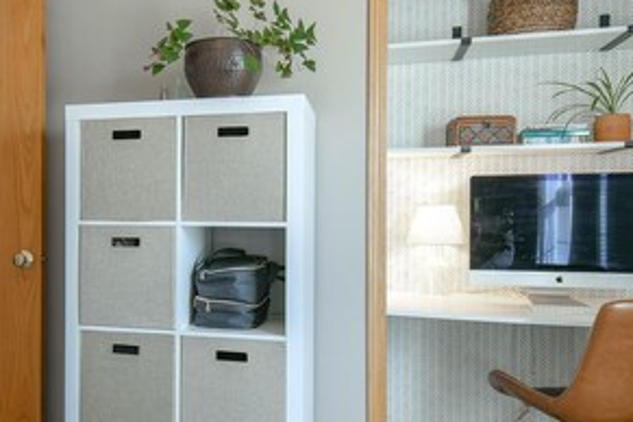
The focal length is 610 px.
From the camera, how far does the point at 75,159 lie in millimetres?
1929

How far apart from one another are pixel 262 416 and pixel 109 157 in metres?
0.96

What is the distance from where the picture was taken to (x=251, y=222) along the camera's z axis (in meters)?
1.90

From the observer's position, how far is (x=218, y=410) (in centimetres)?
188

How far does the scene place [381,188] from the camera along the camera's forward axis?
2.24 metres

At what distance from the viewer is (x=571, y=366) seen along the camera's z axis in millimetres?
2982

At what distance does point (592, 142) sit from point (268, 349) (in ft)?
5.35

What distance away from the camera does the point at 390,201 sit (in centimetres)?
301

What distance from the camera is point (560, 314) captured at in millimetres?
2553

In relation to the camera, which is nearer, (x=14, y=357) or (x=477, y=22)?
(x=14, y=357)

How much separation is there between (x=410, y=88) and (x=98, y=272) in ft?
5.75

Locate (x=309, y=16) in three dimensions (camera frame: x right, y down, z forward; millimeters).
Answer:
(-41, -711, 2275)

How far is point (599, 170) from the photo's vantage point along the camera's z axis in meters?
2.93

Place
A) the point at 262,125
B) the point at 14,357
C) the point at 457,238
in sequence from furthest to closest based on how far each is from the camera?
the point at 457,238, the point at 14,357, the point at 262,125

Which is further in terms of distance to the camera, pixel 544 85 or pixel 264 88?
pixel 544 85

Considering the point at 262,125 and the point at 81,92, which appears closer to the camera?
the point at 262,125

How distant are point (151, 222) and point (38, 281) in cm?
68

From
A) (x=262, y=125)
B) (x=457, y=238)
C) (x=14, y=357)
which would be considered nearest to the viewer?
(x=262, y=125)

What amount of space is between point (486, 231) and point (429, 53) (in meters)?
0.82

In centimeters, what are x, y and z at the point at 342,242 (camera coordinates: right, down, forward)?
(8, 12, 226)

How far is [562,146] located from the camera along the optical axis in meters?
2.66

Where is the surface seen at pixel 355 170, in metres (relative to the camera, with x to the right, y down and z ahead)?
(0.12, -0.14, 2.26)

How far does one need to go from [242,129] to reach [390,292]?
137 centimetres
